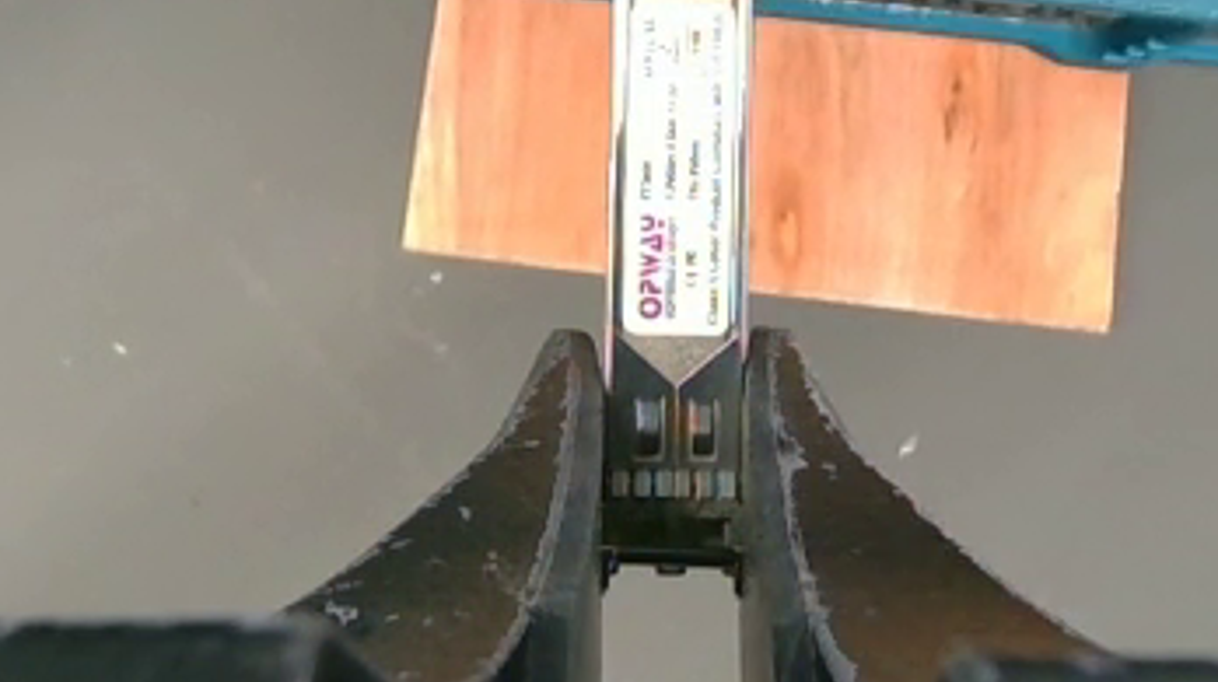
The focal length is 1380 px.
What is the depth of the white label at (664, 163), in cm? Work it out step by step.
Physical size ≈ 1.0 cm
Opposite edges: (624, 162), (733, 165)
Size in pixels = √((733 − 624)² + (165 − 162)²) = 109 px
Depth = focal length × physical size / size in pixels = 1380 × 1.0 / 109 = 12.7 cm
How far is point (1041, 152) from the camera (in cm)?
44.0
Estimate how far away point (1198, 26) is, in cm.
14.0
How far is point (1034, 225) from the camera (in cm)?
43.7
